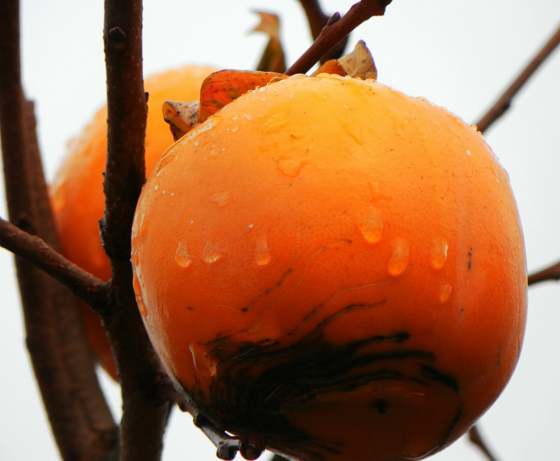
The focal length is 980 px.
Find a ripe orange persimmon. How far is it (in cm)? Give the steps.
Position in the image: (88, 184)
Opposite edges: (91, 346), (155, 74)
Size in pixels = √((155 - 91)² + (346 - 74)²) = 279 px
Physical size ≈ 6.7 cm
Depth = focal length × physical size / size in pixels = 980 × 6.7 / 279 = 23.5 cm
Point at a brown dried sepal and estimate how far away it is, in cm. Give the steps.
Position in the image: (229, 88)
Opposite edges: (200, 101), (287, 75)
Size in pixels = √((287 - 200)² + (101 - 75)²) = 91 px
Physical size ≈ 1.6 cm
Depth = focal length × physical size / size in pixels = 980 × 1.6 / 91 = 17.2 cm
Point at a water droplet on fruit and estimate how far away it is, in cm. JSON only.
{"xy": [139, 295], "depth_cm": 16.9}
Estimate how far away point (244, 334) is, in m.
0.151
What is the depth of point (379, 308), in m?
0.148
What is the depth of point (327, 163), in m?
0.151
